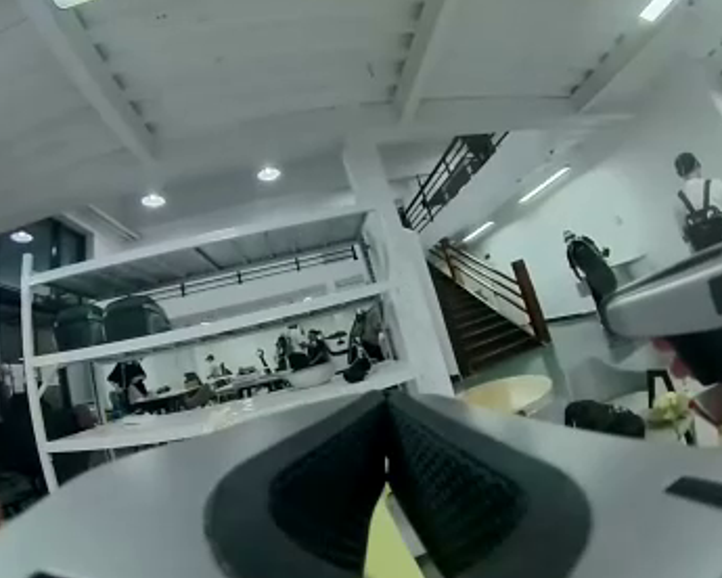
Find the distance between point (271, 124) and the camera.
215.8 cm
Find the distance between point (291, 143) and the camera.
218.2 cm
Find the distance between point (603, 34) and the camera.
171.5 cm
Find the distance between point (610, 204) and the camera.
371.6 cm
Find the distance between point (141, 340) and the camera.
131.5 cm
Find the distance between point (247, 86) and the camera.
177.2 cm
